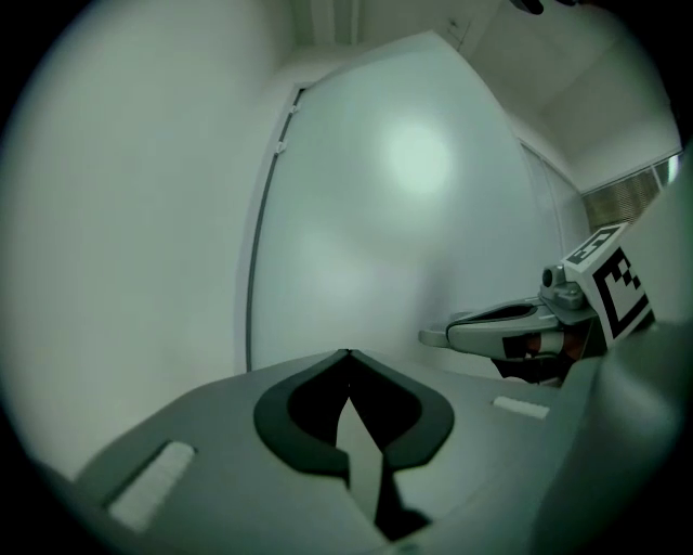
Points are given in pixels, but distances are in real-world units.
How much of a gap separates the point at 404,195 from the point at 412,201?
0.042 metres

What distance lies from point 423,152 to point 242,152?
866mm

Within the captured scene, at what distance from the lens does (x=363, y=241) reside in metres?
0.656

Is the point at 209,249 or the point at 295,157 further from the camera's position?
the point at 295,157

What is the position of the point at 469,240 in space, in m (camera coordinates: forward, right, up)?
(0.649, 0.572, 0.166)

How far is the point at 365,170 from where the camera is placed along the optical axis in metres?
0.672

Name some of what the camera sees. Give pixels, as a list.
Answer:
- glass door (412, 206)

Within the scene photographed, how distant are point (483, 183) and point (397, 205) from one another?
1.801 feet

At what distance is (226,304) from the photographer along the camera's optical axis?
55.2 centimetres

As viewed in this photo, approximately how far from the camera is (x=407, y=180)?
66.8 cm

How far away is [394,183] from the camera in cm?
66.9

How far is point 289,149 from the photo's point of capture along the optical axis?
0.678 metres

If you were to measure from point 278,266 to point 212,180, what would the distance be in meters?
0.433

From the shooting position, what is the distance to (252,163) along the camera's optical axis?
0.599 meters

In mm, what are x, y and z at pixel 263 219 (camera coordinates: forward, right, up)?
(647, -361, 245)

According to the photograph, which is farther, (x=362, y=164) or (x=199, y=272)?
(x=362, y=164)

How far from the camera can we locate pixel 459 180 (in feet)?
2.163
